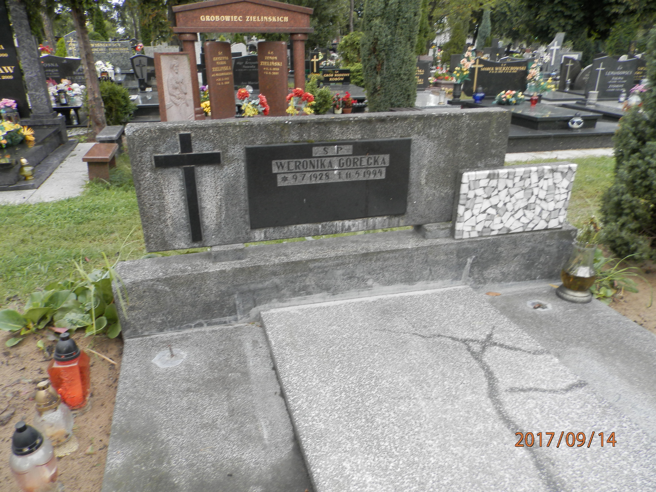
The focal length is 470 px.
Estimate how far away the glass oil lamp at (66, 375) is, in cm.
151.3
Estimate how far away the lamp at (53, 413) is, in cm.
139.5
